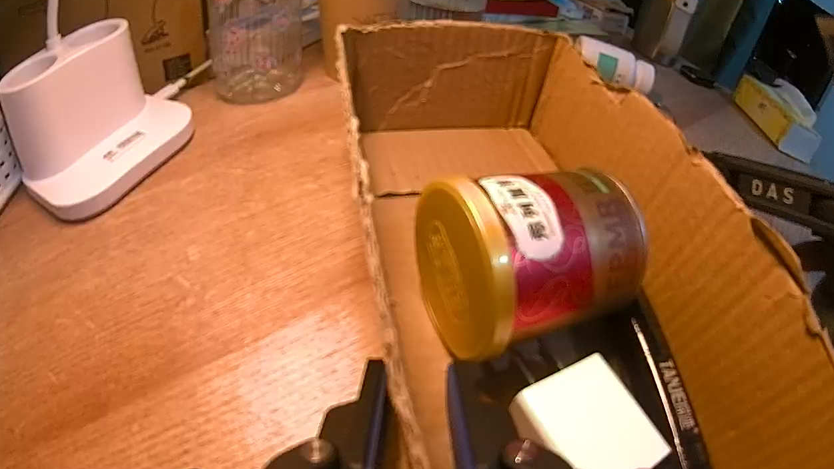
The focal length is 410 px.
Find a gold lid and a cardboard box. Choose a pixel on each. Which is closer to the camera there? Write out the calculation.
Gold lid: at (462, 240), depth ≈ 10.9 cm
Cardboard box: at (443, 98), depth ≈ 21.1 cm
Comparison: 10.9 < 21.1
Answer: gold lid
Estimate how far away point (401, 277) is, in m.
0.159
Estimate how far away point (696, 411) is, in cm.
12.6
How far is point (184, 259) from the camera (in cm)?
15.3
